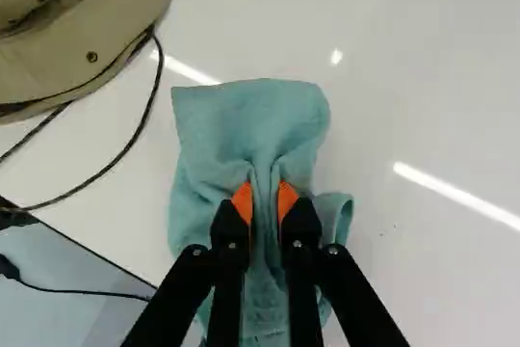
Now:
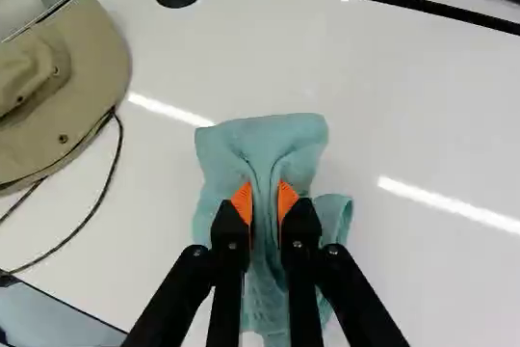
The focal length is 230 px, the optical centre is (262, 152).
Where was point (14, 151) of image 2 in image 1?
[34, 66]
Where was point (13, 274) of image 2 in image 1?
[30, 211]
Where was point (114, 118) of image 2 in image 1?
[152, 39]
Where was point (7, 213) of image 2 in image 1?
[24, 139]
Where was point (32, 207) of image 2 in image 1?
[54, 136]
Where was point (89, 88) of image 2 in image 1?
out of view
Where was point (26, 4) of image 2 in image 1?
out of view
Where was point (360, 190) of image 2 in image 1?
[458, 157]
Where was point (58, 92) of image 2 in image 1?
out of view
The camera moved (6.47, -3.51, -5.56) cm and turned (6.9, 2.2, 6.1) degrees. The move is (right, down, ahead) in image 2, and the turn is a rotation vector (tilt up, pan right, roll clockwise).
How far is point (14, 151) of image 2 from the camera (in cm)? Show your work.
Match in image 1: (34, 66)
Lens distortion: too large to triangulate
Depth ≈ 28.9 cm
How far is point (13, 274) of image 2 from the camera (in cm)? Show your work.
Match in image 1: (30, 211)
Lens distortion: too large to triangulate
Depth ≈ 25.3 cm
